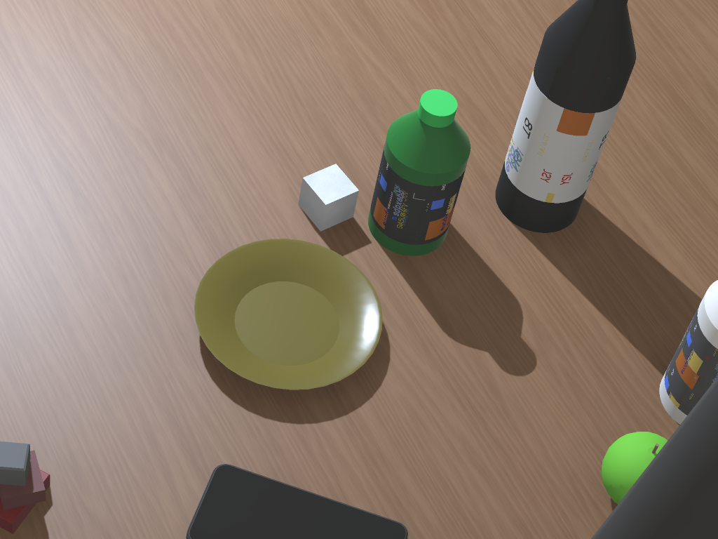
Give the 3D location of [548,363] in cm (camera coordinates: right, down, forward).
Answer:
(15.6, 7.7, 129.3)

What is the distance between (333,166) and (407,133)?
0.106 m

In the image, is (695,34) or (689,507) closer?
(689,507)

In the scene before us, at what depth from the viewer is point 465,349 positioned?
4.232 ft

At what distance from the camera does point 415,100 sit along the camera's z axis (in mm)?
1465

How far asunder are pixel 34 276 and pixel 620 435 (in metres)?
0.489

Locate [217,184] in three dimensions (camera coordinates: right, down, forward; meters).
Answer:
(-0.123, -0.074, 1.364)

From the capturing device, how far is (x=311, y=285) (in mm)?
1303

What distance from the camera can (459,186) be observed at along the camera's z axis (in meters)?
1.305

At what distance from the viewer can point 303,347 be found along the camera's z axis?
4.145 feet

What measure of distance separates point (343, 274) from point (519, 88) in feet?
1.016

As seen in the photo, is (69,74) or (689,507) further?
(69,74)

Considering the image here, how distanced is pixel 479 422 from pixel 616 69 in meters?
0.299

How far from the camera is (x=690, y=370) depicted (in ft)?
4.043

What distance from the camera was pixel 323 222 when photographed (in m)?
1.340

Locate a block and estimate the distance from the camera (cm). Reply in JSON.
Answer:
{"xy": [328, 197], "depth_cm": 132.7}

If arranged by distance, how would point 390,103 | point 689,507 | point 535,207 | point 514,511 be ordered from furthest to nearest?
point 390,103, point 535,207, point 514,511, point 689,507

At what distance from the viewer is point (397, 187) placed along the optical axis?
4.225 ft
